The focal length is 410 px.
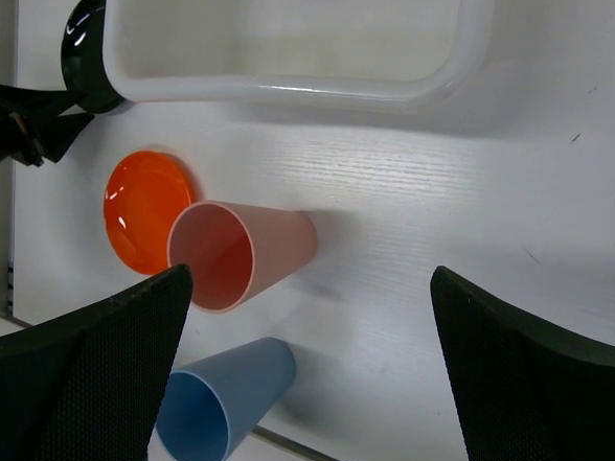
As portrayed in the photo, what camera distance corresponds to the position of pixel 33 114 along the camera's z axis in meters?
0.479

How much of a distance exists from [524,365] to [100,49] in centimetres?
60.7

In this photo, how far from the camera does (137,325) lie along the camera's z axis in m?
0.110

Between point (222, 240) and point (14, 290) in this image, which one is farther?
point (14, 290)

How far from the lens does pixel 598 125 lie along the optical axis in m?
0.293

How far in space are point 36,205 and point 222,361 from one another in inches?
18.09

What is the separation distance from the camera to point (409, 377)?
14.97 inches

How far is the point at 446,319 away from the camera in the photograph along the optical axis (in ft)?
0.419

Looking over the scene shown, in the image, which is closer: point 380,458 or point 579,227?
point 579,227

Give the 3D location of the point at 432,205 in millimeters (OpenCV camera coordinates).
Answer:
(110, -22, 357)

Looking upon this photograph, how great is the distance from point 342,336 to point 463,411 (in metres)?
0.302

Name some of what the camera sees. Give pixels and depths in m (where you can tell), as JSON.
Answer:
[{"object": "cups", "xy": [279, 247], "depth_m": 0.332}, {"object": "pink cup", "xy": [244, 255]}]

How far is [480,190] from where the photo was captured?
0.337 metres

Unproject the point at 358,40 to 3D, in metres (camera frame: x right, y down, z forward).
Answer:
(0.047, -0.177, 0.373)

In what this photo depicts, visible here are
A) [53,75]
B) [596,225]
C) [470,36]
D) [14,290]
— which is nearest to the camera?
[470,36]

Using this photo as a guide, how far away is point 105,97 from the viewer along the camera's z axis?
1.730ft

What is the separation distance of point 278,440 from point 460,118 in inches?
15.05

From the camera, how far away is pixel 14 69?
63.9 cm
